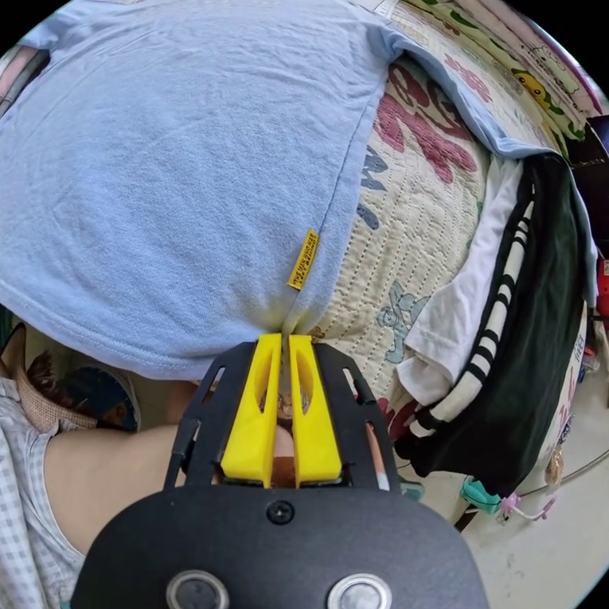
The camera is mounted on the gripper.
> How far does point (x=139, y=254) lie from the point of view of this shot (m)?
0.126
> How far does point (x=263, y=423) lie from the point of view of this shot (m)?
0.067
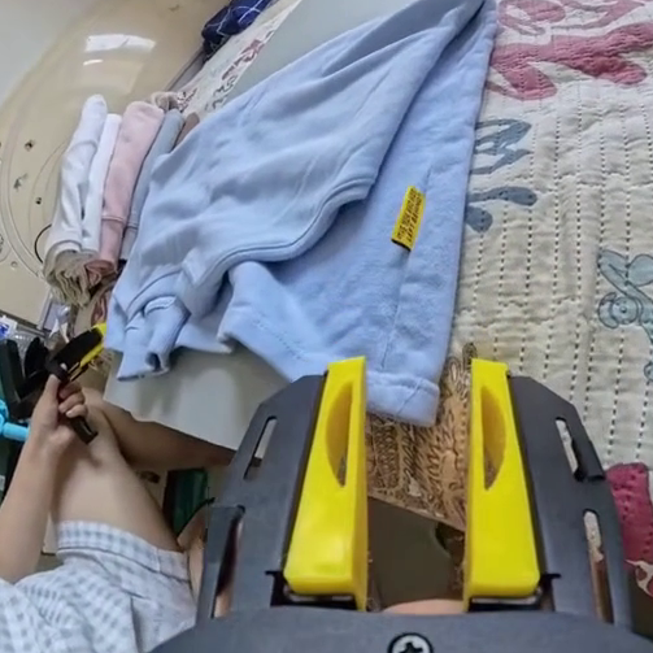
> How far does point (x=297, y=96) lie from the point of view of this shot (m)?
0.405
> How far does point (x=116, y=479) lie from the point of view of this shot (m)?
0.603
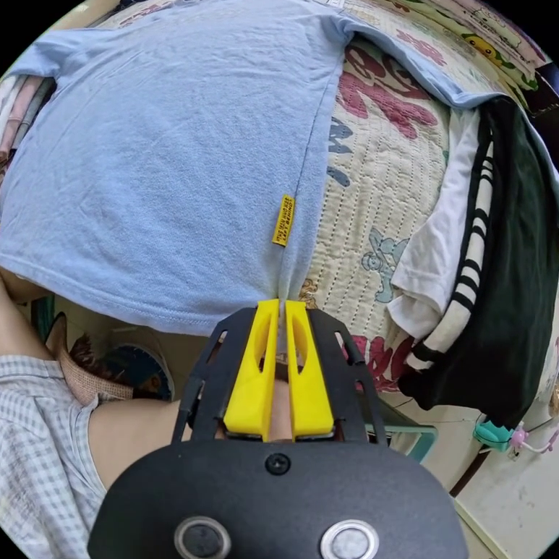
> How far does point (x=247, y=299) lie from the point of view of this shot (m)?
0.167
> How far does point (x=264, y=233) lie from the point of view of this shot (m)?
0.171
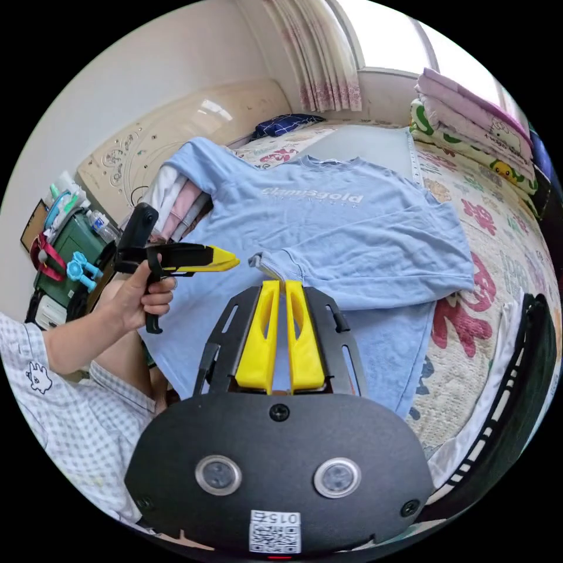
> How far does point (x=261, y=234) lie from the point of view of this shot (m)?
0.352
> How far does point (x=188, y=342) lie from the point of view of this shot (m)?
0.264
